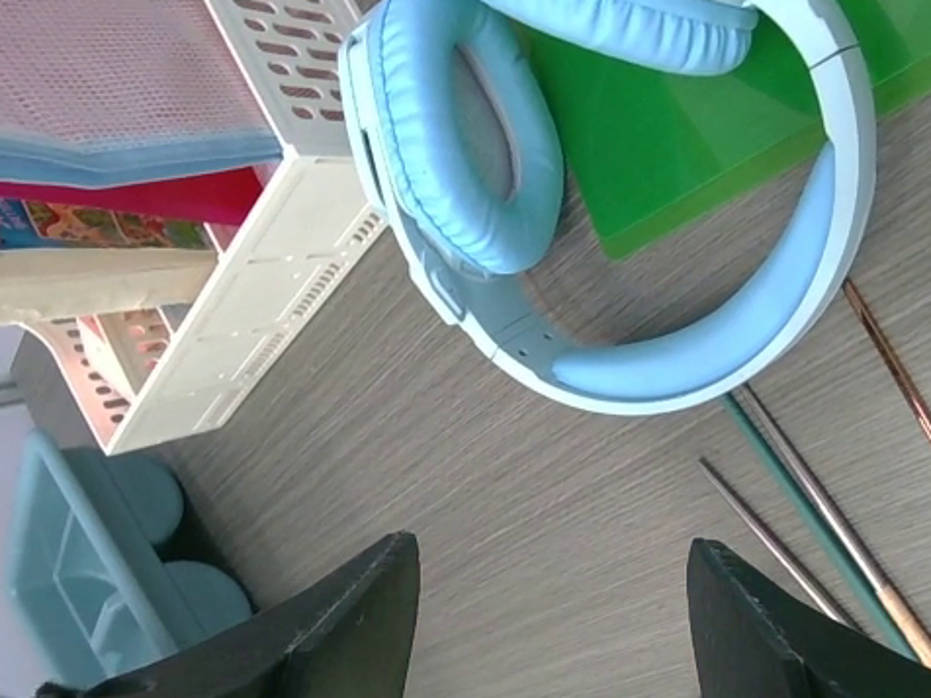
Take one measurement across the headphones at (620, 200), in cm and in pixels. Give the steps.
Real span ≈ 18.2 cm
Opposite edges: (370, 200), (871, 200)
Apparent span = 871 - 370 = 501 px
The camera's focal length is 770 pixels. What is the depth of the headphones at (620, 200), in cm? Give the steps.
Distance from the camera = focal length * real span / apparent span = 770 * 18.2 / 501 = 28.0 cm
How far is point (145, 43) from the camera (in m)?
0.314
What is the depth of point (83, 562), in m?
0.741
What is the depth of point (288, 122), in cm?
33.2
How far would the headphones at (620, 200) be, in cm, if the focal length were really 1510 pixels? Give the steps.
Distance from the camera = focal length * real span / apparent span = 1510 * 18.2 / 501 = 54.9 cm
